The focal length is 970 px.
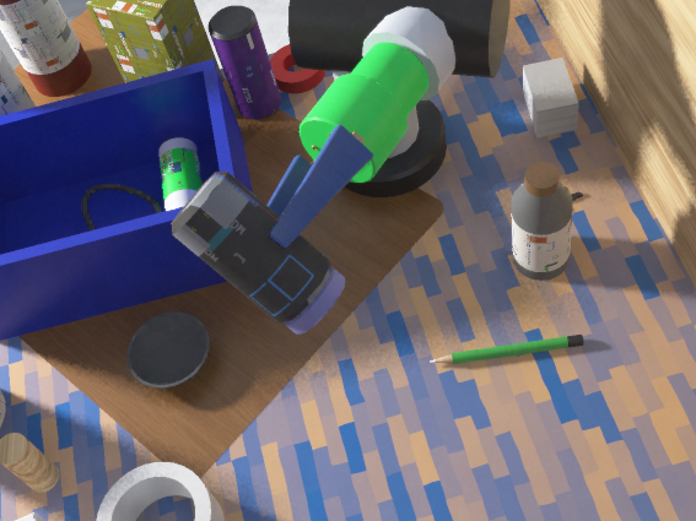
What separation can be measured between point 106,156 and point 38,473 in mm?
378

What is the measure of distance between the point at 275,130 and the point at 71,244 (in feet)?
0.991

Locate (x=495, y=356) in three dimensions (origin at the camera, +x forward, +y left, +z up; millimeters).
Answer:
(915, -138, -90)

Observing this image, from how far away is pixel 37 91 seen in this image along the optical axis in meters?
1.228

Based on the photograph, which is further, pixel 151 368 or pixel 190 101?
pixel 190 101

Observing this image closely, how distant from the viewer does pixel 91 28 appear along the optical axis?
1.278 metres

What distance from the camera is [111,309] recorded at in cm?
101.9

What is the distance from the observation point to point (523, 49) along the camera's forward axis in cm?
113.4

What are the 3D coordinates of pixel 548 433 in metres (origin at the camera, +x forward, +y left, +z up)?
(0.873, -0.179, -0.155)

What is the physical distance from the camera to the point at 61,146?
107.4cm

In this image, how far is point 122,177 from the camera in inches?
44.11

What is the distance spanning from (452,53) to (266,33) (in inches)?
65.12

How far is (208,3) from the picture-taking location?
2.519 metres

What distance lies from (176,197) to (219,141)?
0.100 m

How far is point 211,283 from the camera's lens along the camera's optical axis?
1018 mm

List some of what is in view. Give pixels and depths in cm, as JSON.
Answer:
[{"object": "box", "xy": [150, 25], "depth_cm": 103.5}, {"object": "block", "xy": [550, 97], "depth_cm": 103.2}, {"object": "jar", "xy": [254, 256], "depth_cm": 72.4}]
